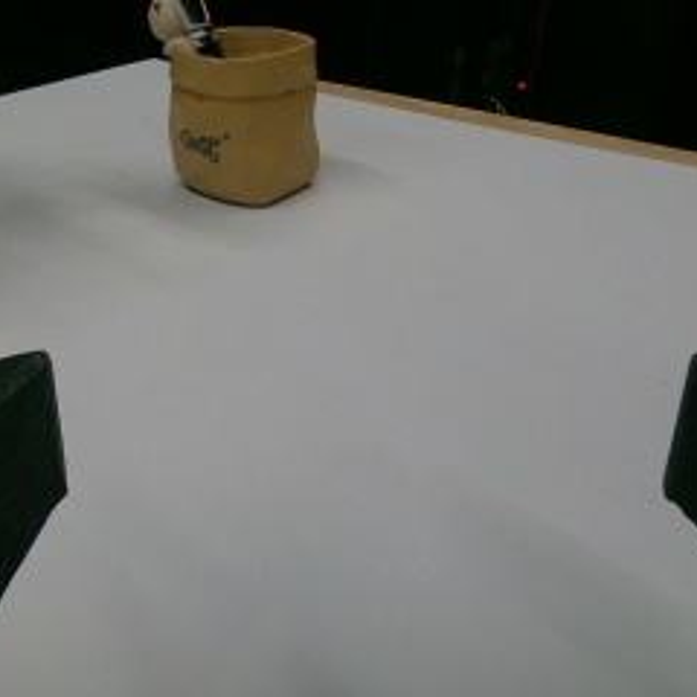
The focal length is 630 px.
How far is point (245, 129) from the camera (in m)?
0.318
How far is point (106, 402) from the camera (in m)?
0.216
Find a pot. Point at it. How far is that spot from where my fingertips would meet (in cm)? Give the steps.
Where the fingertips would meet: at (356, 385), depth: about 11.2 cm
Pot: at (248, 120), depth: about 31.5 cm
Forward = object depth - fingertip depth = 31.5 - 11.2 = 20.3 cm
Right of the fingertips: about -3.8 cm
Down from the fingertips: about -12.0 cm
Distance = sqrt(forward^2 + right^2 + down^2) = sqrt(20.3^2 + (-3.8)^2 + (-12.0)^2) = 23.9 cm
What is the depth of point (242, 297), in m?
0.269
